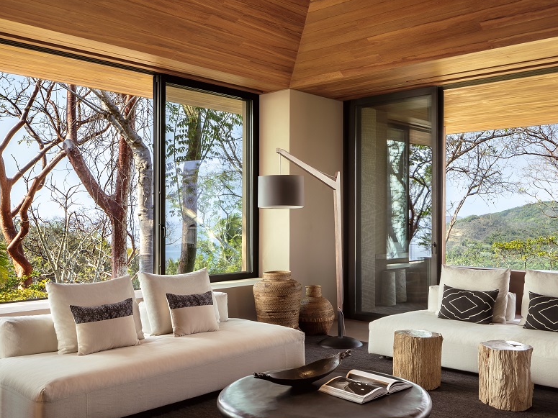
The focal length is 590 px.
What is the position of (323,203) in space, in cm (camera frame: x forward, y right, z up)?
(702, 54, 6)

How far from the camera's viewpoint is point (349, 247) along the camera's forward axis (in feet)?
23.3

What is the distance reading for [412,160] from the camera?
6.60m

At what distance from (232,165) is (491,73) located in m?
2.89

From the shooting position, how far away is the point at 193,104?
20.4ft

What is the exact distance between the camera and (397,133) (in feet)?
22.1

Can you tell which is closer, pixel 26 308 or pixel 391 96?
pixel 26 308

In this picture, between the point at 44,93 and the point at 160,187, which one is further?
the point at 44,93

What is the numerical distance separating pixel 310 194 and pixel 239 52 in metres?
1.94

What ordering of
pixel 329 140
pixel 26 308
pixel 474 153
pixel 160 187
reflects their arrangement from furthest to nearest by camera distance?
pixel 474 153 > pixel 329 140 > pixel 160 187 > pixel 26 308

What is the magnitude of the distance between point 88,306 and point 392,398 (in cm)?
209

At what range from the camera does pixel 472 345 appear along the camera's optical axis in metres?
4.43

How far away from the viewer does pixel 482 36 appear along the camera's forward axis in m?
4.89

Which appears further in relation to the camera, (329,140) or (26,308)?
(329,140)

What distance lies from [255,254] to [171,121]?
5.98 feet

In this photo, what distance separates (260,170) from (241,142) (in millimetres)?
389

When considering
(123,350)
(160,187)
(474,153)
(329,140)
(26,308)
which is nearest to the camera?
(123,350)

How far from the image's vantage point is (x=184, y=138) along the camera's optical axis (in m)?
6.09

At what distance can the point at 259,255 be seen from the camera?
6.83 m

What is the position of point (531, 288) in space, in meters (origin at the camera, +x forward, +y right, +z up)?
(4.76, 2.09, -0.66)

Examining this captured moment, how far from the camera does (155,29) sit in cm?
491

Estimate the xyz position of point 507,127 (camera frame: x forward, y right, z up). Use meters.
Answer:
(8.47, 3.32, 1.18)

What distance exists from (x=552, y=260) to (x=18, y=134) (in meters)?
8.49
